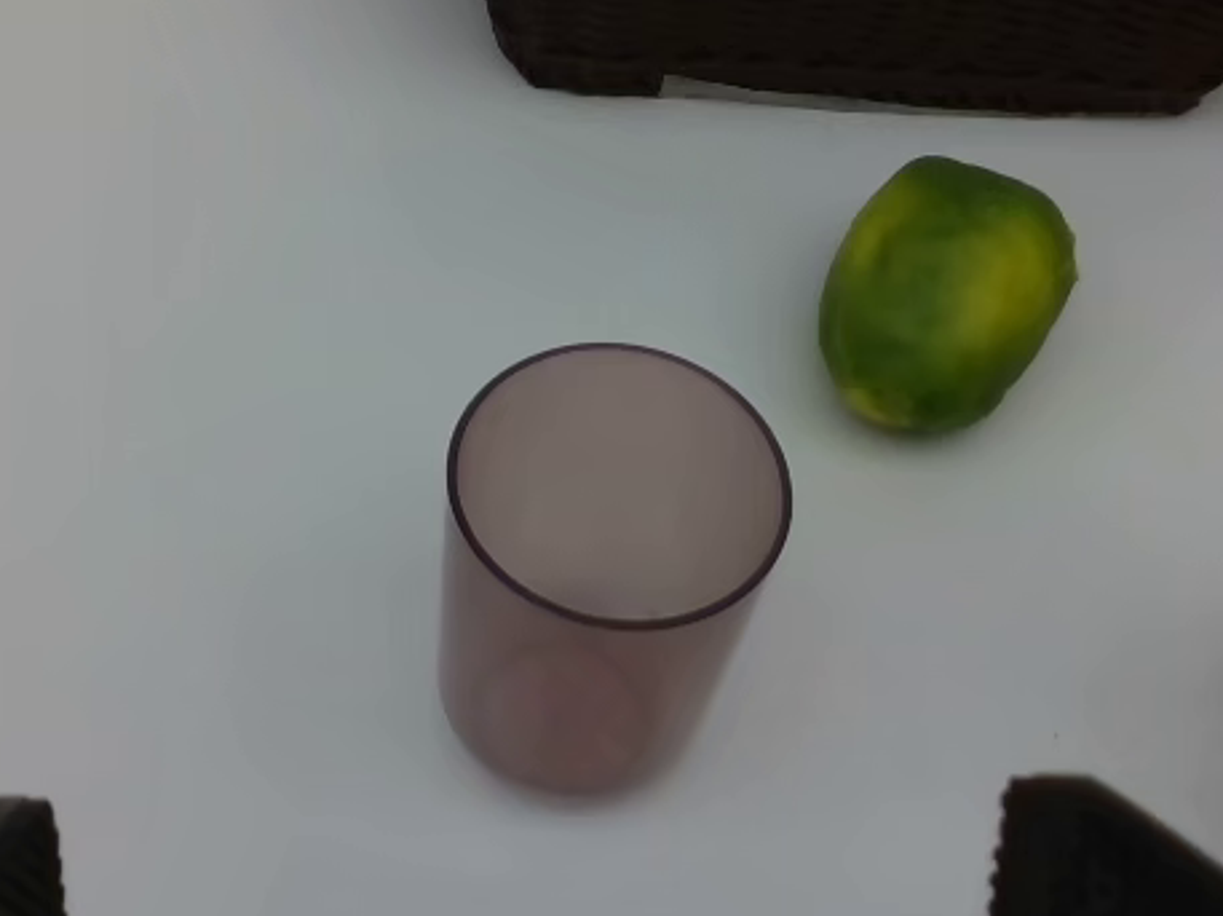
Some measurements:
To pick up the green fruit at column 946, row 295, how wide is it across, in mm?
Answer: About 61 mm across.
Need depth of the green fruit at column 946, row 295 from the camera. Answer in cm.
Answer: Somewhere near 42.8 cm.
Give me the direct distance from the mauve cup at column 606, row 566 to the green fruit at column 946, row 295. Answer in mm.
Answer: My estimate is 122 mm.
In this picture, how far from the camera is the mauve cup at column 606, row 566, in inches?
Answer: Around 15.2 in.
